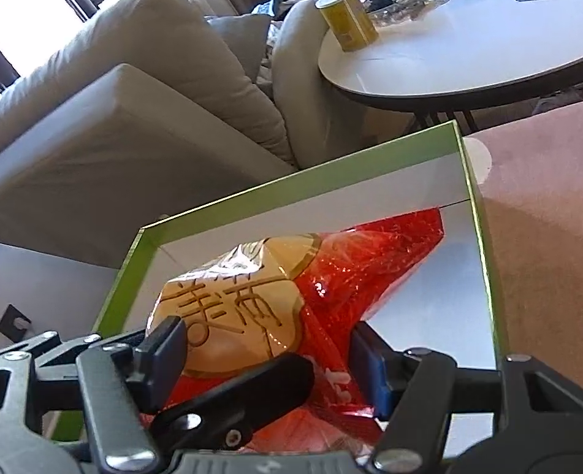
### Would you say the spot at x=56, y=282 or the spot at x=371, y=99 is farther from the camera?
The spot at x=56, y=282.

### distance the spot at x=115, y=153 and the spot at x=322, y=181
32.3 cm.

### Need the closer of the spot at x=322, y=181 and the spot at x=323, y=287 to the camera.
The spot at x=323, y=287.

